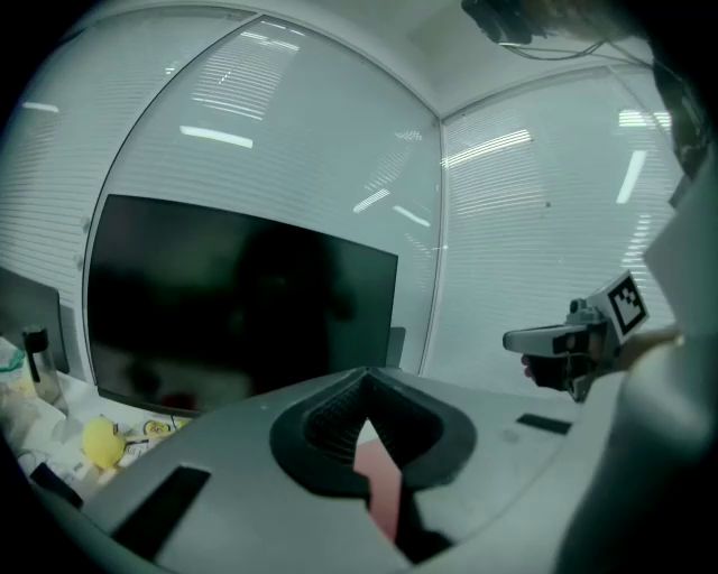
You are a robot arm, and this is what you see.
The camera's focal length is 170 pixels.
Depth reading at the dark monitor seen at (237, 303)? Don't use digits.
=> Twenty-three centimetres
How far back from the lens is the point at (353, 209)? Don't use digits.
=> Fifty-two centimetres
Depth estimate for the point at (344, 188), please. Don't use digits.
=> Fifty centimetres
distance from the point at (396, 150) to the point at (411, 258)? Don't use digits.
=> Forty-eight centimetres
